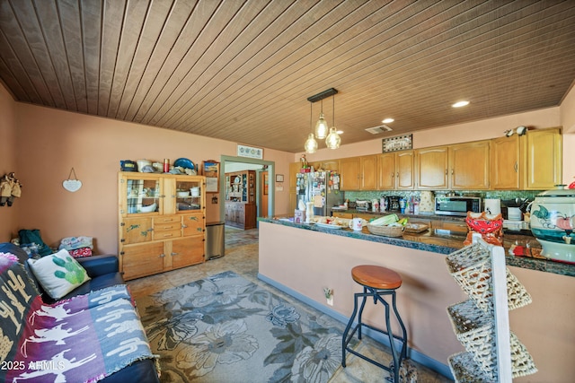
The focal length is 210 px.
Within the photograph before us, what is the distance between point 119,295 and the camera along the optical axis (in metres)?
1.80

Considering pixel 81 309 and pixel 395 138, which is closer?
pixel 81 309

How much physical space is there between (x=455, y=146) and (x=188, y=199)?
474 cm

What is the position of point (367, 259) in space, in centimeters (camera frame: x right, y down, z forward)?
(74, 63, 196)

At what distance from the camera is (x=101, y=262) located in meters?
2.37

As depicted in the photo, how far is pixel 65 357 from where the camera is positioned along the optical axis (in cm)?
114

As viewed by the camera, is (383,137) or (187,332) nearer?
(187,332)

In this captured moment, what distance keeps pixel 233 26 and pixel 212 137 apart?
326cm

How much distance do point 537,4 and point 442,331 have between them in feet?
7.25

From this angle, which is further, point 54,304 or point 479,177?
point 479,177

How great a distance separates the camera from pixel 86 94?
2.58m

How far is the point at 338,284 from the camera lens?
7.16ft

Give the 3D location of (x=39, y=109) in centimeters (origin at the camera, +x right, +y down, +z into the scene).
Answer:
(-338, -111, 288)

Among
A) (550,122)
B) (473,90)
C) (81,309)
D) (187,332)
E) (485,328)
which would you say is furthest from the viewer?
(550,122)

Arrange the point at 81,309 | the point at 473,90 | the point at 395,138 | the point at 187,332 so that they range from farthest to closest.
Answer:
the point at 395,138 > the point at 473,90 > the point at 187,332 > the point at 81,309

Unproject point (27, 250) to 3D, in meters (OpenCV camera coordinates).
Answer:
(-2.92, 0.67, 2.38)

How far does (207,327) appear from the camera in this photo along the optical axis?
6.75ft

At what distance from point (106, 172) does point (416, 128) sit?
17.4 ft

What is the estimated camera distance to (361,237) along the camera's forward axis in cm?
189

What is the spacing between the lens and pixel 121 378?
3.35 ft

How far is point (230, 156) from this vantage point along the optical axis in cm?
482

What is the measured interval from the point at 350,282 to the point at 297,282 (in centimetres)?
75

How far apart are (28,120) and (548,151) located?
6811 mm
